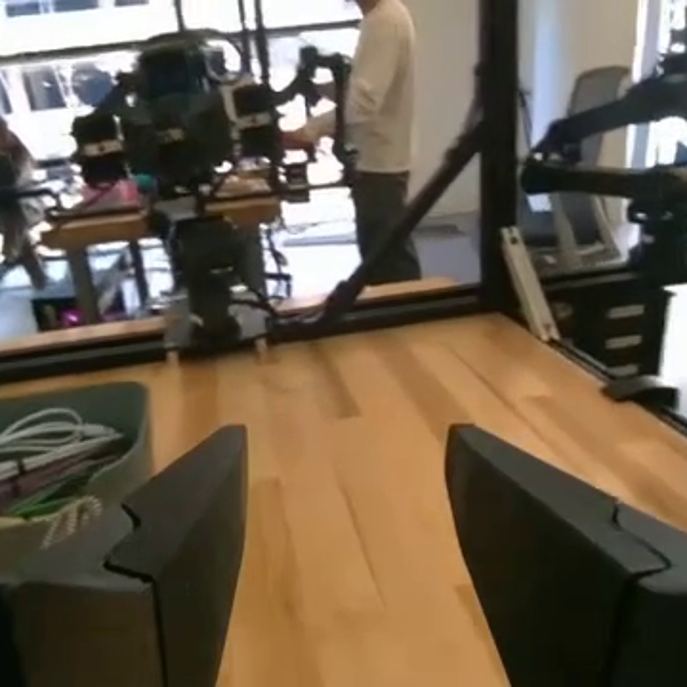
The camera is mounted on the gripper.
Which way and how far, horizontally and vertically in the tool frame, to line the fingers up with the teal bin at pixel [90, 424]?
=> Move 17.7 cm left and 17.4 cm down.
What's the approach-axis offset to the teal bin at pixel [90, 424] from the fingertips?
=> Looks like 35.5 cm.
